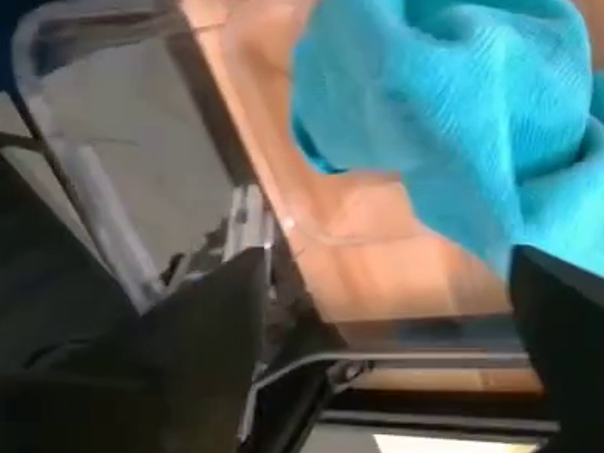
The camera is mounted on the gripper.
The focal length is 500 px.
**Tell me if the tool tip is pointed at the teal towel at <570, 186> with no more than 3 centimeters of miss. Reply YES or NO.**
NO

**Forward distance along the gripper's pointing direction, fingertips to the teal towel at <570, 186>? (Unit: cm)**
I'd say 3.4 centimeters.

